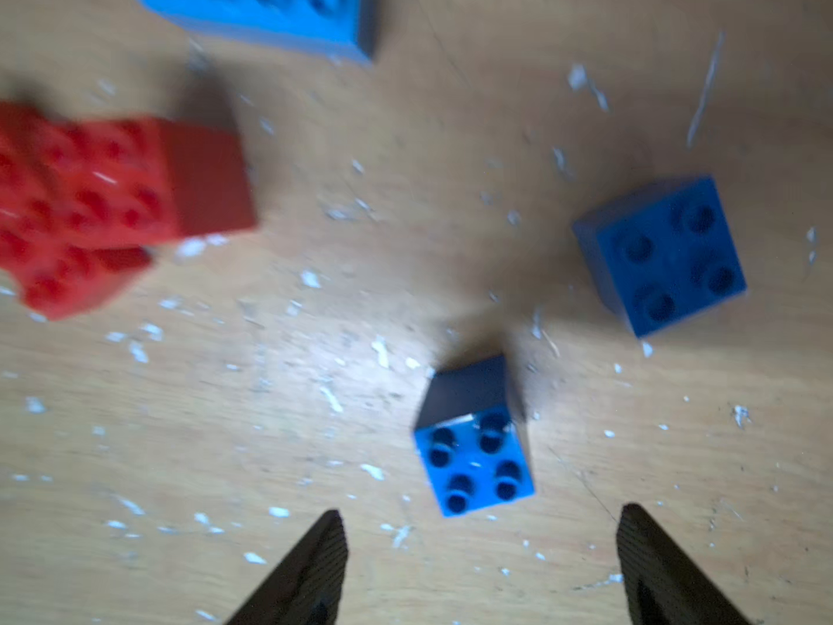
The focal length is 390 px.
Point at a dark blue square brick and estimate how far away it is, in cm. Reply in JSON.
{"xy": [471, 441], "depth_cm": 12.1}
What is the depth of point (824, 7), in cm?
12.2
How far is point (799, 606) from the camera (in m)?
0.177
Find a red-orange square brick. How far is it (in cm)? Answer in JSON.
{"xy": [151, 178], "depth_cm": 10.7}
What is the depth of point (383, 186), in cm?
14.1
